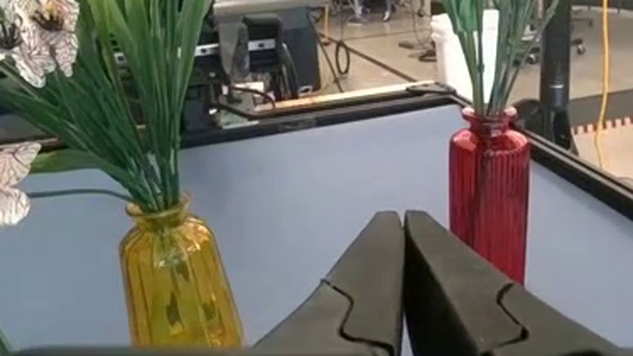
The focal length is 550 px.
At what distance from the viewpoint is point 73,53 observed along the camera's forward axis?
18.8 cm

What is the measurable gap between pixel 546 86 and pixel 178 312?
2.84 m

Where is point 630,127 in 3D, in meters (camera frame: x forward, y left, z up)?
(3.144, -1.883, 0.302)

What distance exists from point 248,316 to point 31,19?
0.851 feet

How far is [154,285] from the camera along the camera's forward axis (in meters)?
0.32

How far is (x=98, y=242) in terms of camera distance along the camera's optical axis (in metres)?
0.51

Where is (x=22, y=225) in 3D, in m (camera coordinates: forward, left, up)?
(0.558, 0.288, -0.046)

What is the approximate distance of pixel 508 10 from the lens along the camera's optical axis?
1.006 feet

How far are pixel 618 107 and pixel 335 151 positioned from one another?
3.39 metres

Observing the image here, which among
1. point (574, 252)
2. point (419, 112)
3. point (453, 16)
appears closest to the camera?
point (453, 16)

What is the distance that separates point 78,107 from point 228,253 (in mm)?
237

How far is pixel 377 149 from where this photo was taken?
66.8 centimetres

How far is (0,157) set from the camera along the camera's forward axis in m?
0.17

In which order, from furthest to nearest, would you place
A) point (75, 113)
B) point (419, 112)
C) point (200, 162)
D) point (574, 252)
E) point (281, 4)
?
1. point (281, 4)
2. point (419, 112)
3. point (200, 162)
4. point (574, 252)
5. point (75, 113)

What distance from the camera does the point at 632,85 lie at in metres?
3.73

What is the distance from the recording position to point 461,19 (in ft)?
1.03

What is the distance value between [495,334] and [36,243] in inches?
21.03

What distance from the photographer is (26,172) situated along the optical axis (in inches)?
7.09

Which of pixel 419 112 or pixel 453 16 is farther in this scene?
pixel 419 112

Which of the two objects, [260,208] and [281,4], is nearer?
[260,208]

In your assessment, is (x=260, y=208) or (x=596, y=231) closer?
(x=596, y=231)

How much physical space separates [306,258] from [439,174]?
0.666 feet

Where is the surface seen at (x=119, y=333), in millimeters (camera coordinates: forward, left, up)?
(386, 133, -105)
